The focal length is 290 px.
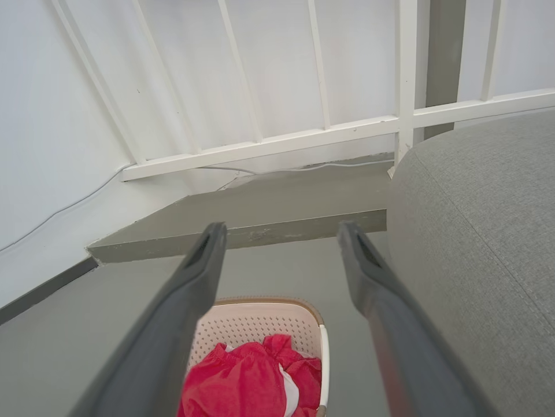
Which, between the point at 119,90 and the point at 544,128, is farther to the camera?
the point at 119,90

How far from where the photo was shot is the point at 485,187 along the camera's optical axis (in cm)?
32.3

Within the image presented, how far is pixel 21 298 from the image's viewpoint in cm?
83.5

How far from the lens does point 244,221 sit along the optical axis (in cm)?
83.9

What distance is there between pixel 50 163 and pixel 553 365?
41.22 inches

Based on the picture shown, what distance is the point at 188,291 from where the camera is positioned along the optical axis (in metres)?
0.08

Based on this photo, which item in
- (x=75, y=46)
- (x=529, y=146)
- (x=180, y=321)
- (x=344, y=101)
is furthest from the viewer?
(x=344, y=101)

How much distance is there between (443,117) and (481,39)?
0.948 ft

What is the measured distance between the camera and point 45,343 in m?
0.71

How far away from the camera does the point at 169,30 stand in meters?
0.86

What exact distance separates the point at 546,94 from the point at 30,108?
4.312 ft

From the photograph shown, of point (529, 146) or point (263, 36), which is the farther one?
point (263, 36)

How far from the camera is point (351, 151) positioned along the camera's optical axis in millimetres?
1017

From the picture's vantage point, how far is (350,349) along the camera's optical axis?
53.4cm

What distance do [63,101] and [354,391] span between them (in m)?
0.97

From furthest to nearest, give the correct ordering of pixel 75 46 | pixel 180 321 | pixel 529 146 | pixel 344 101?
pixel 344 101 → pixel 75 46 → pixel 529 146 → pixel 180 321

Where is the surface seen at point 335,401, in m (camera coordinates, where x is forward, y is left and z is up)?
(0.464, -0.096, -0.317)

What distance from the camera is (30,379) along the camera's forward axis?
0.63 metres

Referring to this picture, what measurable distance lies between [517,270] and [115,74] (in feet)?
3.23

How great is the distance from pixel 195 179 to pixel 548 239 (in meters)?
1.00

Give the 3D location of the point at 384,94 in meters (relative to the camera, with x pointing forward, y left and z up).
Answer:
(0.942, -0.359, 0.382)

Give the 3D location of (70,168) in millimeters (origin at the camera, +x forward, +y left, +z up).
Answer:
(810, 606, 118)
